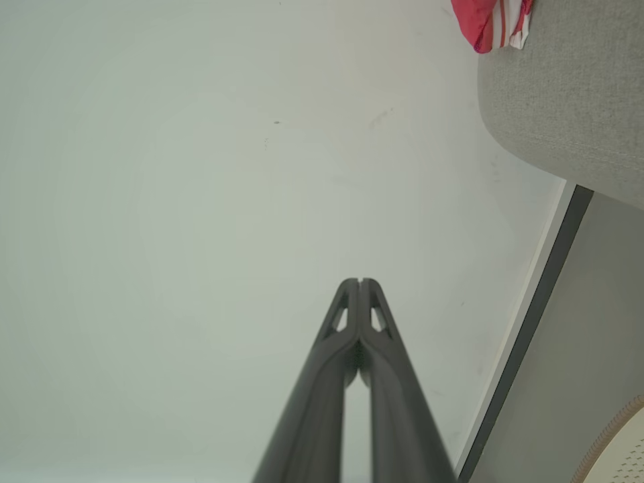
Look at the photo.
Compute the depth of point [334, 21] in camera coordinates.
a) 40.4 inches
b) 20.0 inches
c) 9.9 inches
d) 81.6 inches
b) 20.0 inches
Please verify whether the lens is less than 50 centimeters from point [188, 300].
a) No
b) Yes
a) No
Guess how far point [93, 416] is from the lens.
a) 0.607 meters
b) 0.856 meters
b) 0.856 meters
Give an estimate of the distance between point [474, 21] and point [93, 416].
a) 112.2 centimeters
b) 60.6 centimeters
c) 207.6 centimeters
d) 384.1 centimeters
a) 112.2 centimeters
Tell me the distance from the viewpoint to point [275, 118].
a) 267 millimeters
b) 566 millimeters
b) 566 millimeters
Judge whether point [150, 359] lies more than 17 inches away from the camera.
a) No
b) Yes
b) Yes
